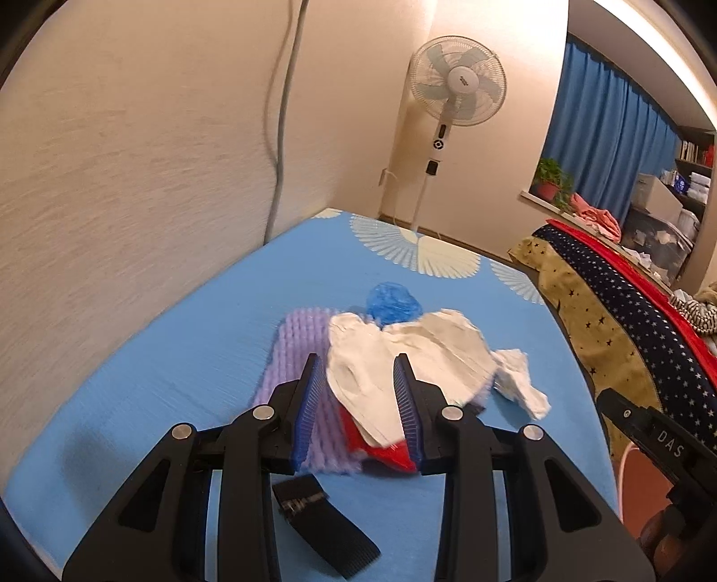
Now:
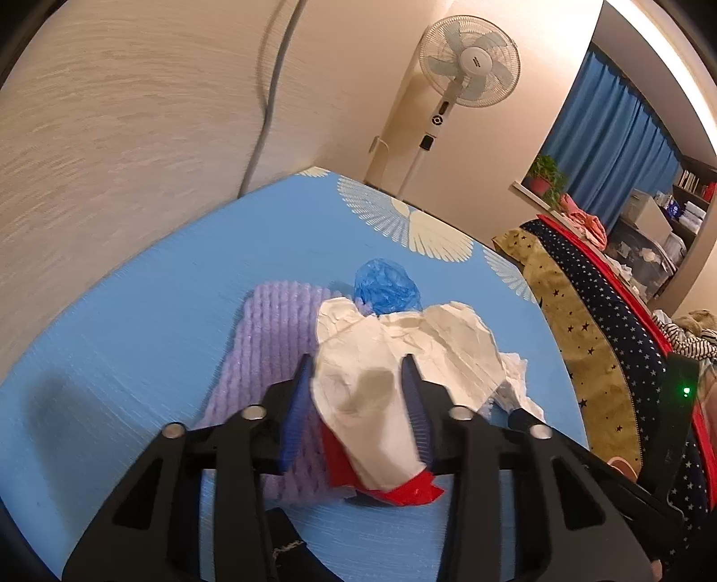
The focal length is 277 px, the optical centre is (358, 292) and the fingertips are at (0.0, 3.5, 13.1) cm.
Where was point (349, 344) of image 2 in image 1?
[358, 345]
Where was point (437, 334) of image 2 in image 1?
[432, 336]
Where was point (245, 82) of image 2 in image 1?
[253, 147]
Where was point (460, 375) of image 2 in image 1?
[455, 367]
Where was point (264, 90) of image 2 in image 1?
[273, 151]
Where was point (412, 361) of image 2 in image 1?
[405, 359]
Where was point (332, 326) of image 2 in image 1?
[341, 333]
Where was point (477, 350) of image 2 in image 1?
[467, 345]
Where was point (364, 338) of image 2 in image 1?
[369, 340]
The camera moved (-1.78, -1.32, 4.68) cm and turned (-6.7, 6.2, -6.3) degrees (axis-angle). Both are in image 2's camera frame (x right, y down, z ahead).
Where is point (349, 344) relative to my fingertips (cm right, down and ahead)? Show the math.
Match in image 1: (358, 345)
Lens distortion: small
With the camera's turn undone = (358, 345) rotated by (6.7, -6.2, 6.3) degrees = (324, 310)
Shift in y = 310 - 344 = -34 px
Pixels from centre = 310 - 292 = 18 px
Depth = (focal length × move down - pixels from centre × move ahead) / shift = (277 × (-1.32) - 18 × 4.68) / (-34) = (-365.64 - 84.24) / (-34) = -449.88 / (-34) = 13.2 cm
Right of the camera = (x - centre x) × depth / focal length = (349 - 358) × 13.2 / 277 = -0.4 cm
Down from the camera = (y - centre y) × depth / focal length = (344 - 292) × 13.2 / 277 = 2.5 cm
Offset = (right, down, depth) - fingertips = (-0.4, 2.5, 13.2) - (0.0, 3.5, 13.1) = (-0.4, -1.0, 0.1) cm
Would closing now pinch that exact spot? yes
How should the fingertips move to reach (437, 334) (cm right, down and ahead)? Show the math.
Match in image 1: (432, 336)
Lens distortion: small
With the camera's turn undone = (432, 336) rotated by (6.7, -6.2, 6.3) degrees = (397, 309)
Shift in x = 397 - 437 = -40 px
Pixels from centre = 397 - 358 = 39 px
Depth = (focal length × move right - pixels from centre × move ahead) / shift = (277 × (-1.78) - 39 × 4.68) / (-40) = (-493.06 - 182.52) / (-40) = -675.58 / (-40) = 16.9 cm
Right of the camera ≈ 4.9 cm
Down from the camera ≈ 2.7 cm
Offset = (right, down, depth) - fingertips = (4.9, 2.7, 16.9) - (0.0, 3.5, 13.1) = (4.9, -0.8, 3.8) cm
Would closing now pinch that exact spot? no
